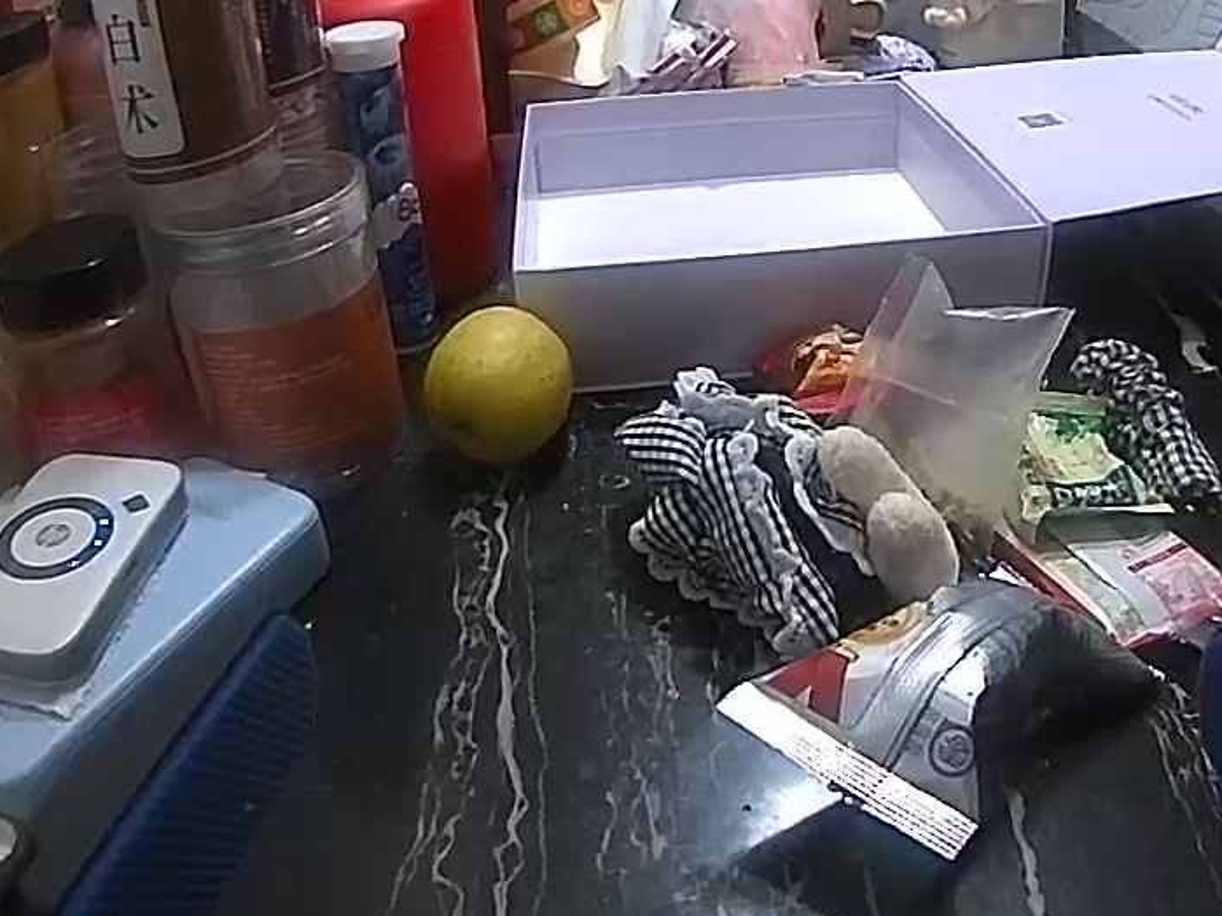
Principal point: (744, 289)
pos of the yellow lemon relative to cam, x right, y down, z forward, in cm

(-8.6, 2.9, 37.1)

